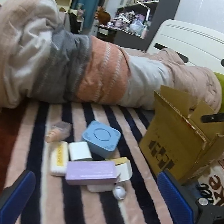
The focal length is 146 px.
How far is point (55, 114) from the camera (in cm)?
40.4
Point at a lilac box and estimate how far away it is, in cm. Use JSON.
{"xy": [91, 172], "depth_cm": 24.0}
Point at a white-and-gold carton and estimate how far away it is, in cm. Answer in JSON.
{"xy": [124, 168], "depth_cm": 25.8}
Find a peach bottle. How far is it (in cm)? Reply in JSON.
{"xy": [57, 131], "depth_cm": 29.4}
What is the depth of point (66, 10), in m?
1.96
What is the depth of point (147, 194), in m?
0.27
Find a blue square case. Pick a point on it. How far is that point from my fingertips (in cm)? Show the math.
Where the fingertips would meet: at (96, 166), depth: about 13.1 cm
Blue square case: at (100, 138), depth: about 33.7 cm
Ahead = object depth - fingertip depth = 33.7 - 13.1 = 20.6 cm
Right of the fingertips: about 0.9 cm
Down from the fingertips: about -1.1 cm
Distance = sqrt(ahead^2 + right^2 + down^2) = sqrt(20.6^2 + 0.9^2 + (-1.1)^2) = 20.6 cm
